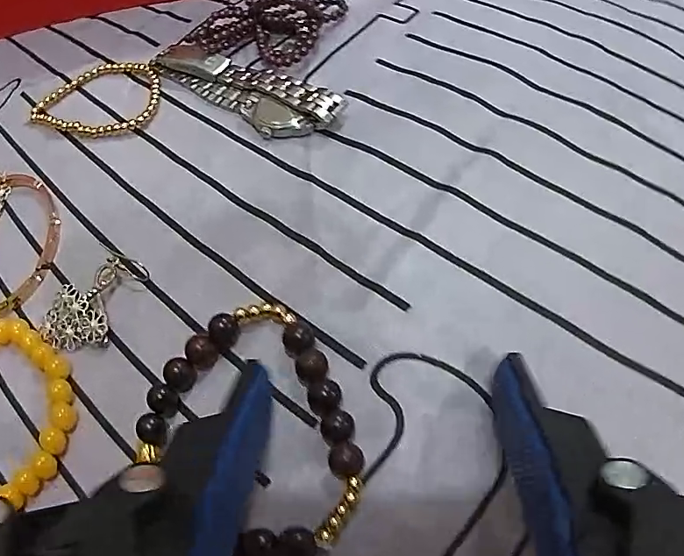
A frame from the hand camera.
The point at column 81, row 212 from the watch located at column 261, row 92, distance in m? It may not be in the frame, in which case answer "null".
0.076
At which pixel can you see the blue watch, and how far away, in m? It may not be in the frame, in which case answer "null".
null
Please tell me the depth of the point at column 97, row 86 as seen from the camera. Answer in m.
0.205
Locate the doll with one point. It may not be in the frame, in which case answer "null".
null
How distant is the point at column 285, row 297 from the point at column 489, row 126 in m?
0.084
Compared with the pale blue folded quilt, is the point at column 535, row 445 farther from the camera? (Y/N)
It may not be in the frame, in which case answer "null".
null
